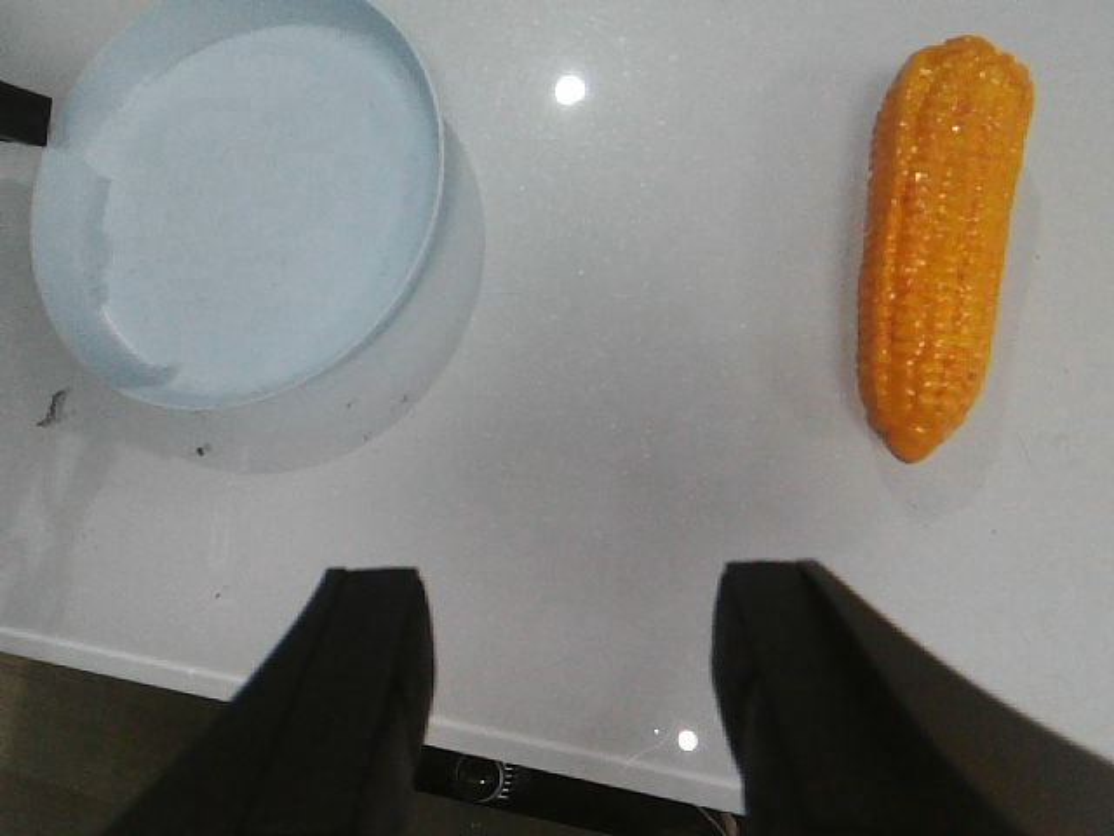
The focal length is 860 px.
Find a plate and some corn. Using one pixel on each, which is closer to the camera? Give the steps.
Plate: pixel (237, 187), depth ≈ 36.3 cm
Corn: pixel (958, 108), depth ≈ 26.5 cm
Comparison: 26.5 < 36.3
Closer: corn
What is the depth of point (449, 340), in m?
0.330
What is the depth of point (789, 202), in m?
0.314
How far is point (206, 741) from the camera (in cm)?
7.9
